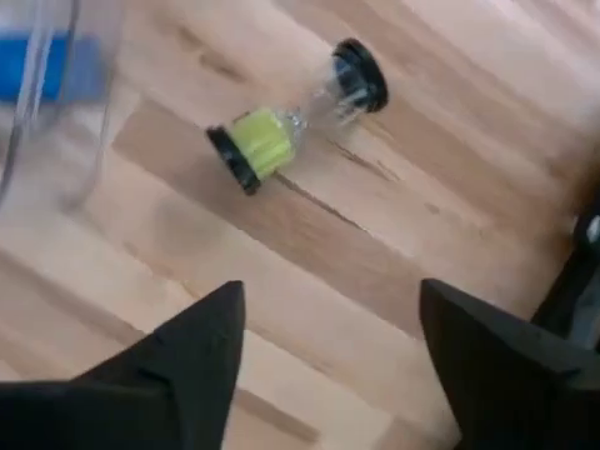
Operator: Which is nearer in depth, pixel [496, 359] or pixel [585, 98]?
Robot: pixel [496, 359]
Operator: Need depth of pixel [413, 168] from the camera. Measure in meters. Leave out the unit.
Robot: 0.274
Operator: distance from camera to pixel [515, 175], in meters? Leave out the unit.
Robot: 0.283
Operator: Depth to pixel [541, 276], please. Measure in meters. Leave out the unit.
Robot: 0.288
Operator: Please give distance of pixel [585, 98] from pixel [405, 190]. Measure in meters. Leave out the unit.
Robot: 0.150
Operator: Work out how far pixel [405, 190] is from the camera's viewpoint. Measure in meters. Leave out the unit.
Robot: 0.274
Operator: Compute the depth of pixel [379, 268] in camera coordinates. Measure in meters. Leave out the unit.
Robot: 0.274
